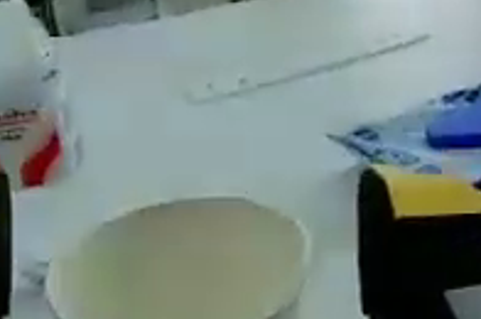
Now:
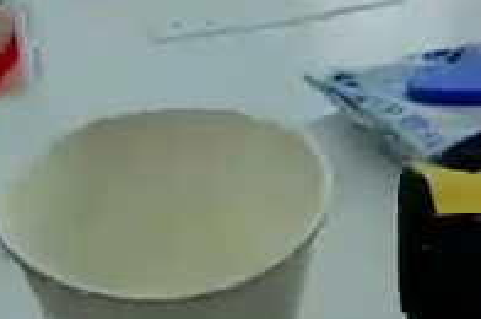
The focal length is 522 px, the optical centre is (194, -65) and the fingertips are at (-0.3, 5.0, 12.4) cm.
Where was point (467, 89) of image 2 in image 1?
out of view
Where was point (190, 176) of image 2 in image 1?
[207, 257]
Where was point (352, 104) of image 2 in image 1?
[370, 157]
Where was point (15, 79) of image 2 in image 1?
[59, 169]
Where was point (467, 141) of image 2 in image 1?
[477, 184]
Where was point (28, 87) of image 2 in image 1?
[71, 173]
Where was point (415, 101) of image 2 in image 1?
[432, 149]
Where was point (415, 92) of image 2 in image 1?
[433, 139]
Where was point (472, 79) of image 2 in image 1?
out of view
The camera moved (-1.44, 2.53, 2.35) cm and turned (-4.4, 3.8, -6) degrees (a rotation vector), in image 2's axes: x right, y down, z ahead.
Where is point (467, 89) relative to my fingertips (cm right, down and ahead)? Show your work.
Match in image 1: out of view, so can't triangulate
Depth: about 25.7 cm
Right of the camera: about 15.5 cm
Down from the camera: about 8.7 cm
Offset = (right, down, depth) - fingertips = (15.5, 8.7, 25.7) - (-0.3, 5.0, 12.4) = (15.8, 3.7, 13.3) cm
Between the fingers? no
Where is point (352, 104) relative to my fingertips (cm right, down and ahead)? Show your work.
Match in image 1: (370, 157)
Lens distortion: too large to triangulate
Depth: about 26.7 cm
Right of the camera: about 8.7 cm
Down from the camera: about 9.3 cm
Offset = (right, down, depth) - fingertips = (8.7, 9.3, 26.7) - (-0.3, 5.0, 12.4) = (9.0, 4.3, 14.3) cm
Between the fingers? no
